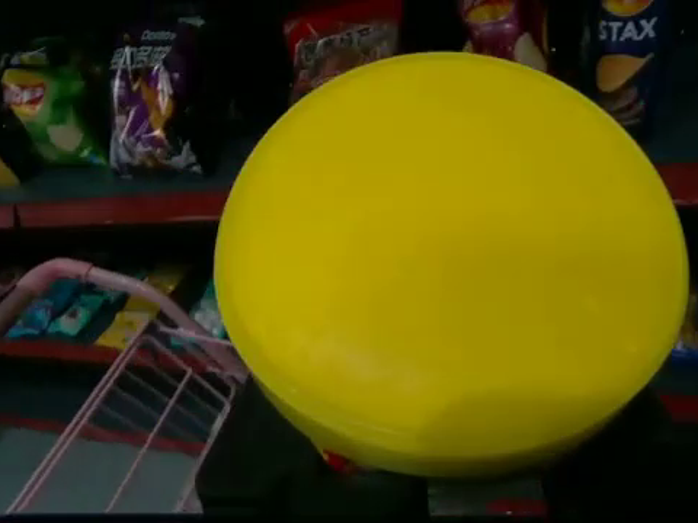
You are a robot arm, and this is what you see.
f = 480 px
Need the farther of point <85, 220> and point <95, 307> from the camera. Point <95, 307>.
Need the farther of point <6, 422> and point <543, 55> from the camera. Point <6, 422>.
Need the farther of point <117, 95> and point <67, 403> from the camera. Point <67, 403>.
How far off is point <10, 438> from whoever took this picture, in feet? Approximately 5.8 feet.
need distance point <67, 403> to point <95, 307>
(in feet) Approximately 2.3 feet.
